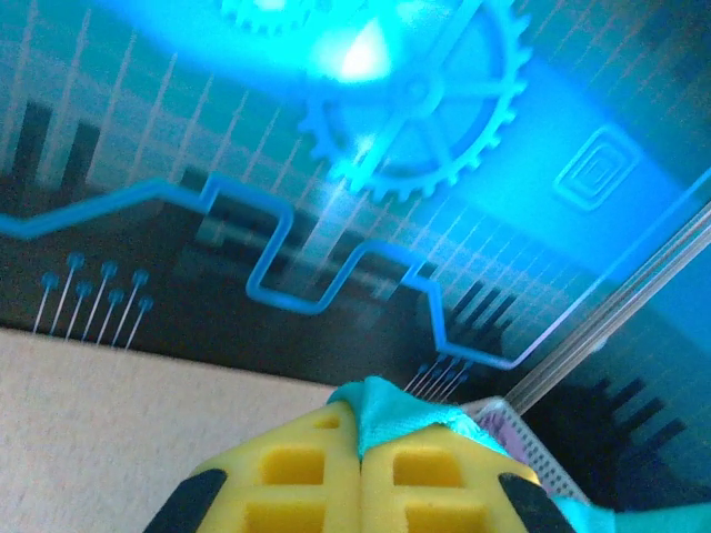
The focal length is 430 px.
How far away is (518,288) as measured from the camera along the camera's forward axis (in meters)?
0.755

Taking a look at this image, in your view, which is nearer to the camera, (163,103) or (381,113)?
(163,103)

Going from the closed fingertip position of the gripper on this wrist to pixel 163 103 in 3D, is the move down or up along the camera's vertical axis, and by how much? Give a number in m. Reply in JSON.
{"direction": "up", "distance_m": 0.201}

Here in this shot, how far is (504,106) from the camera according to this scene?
1.782 feet

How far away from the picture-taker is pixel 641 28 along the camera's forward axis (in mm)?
526

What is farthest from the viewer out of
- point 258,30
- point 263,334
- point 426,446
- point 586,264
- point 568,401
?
point 568,401

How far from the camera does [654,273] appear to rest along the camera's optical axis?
0.781 m

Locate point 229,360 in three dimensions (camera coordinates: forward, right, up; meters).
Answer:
(0.671, -0.196, -0.147)

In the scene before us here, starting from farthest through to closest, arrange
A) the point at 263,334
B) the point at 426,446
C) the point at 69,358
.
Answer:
the point at 263,334, the point at 69,358, the point at 426,446

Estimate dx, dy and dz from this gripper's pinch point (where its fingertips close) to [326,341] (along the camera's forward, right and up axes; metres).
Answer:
(0.613, -0.049, -0.089)

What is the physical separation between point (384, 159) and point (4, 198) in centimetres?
42.2

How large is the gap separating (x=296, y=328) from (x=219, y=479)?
2.026 feet

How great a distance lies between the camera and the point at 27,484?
1.381ft

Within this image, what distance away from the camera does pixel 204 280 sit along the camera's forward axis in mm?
577

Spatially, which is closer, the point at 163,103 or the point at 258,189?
the point at 163,103

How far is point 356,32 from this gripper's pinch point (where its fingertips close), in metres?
0.451

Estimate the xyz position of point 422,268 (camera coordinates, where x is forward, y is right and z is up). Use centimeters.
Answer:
(67.0, 10.4, -0.4)

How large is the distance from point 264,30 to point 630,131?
522 millimetres

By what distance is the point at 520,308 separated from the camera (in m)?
0.789

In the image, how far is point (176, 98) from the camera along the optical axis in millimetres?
441

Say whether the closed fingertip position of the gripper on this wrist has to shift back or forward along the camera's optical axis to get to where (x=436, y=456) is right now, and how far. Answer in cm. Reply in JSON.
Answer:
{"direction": "back", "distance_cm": 2.3}

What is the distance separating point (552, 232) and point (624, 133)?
17.2 cm

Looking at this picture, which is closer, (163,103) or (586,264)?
(163,103)

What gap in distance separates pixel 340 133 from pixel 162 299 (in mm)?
320

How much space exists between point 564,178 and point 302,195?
0.390m

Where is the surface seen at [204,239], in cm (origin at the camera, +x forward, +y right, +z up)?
(54.2, -18.9, 3.3)

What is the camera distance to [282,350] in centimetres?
69.1
